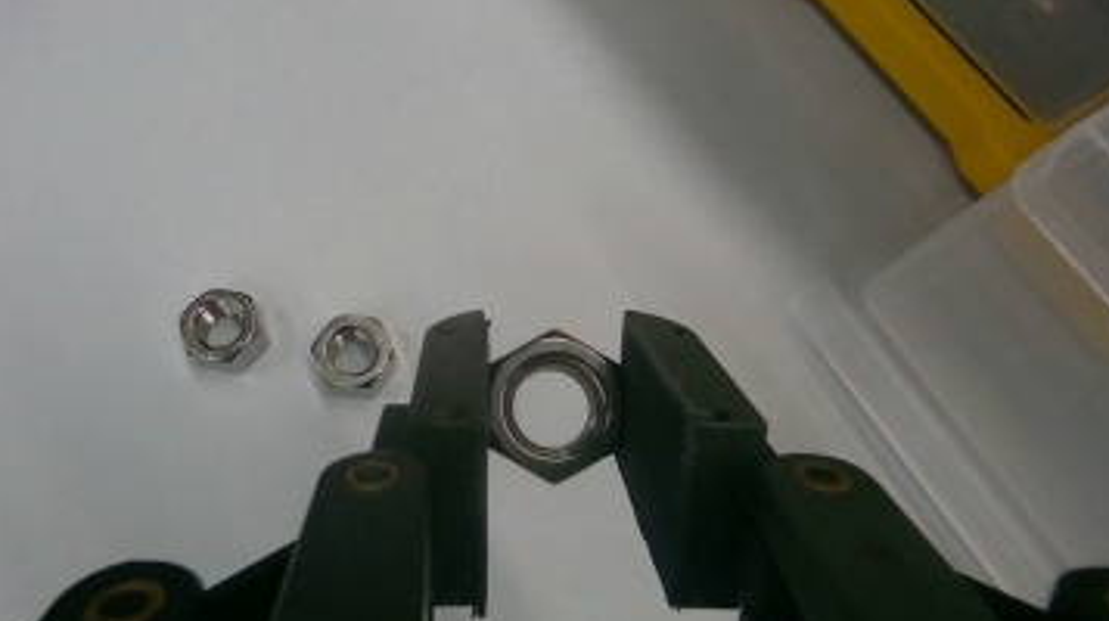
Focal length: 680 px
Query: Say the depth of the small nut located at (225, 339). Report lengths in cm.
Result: 19.6
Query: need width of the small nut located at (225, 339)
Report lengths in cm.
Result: 2.3
